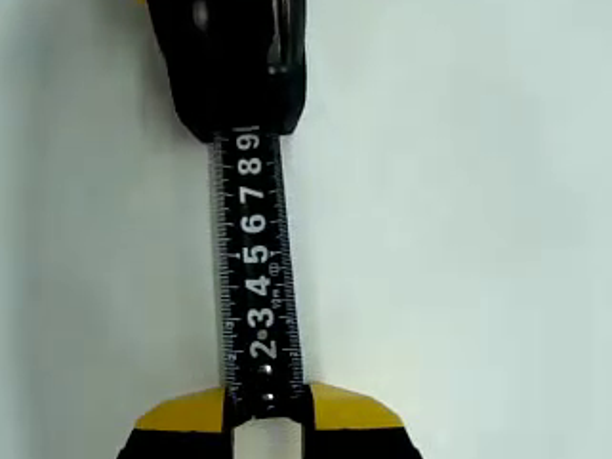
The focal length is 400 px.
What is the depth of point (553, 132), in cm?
14.4
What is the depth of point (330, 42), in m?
0.159
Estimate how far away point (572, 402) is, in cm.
11.5
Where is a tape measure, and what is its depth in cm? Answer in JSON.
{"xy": [260, 338], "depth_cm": 11.7}
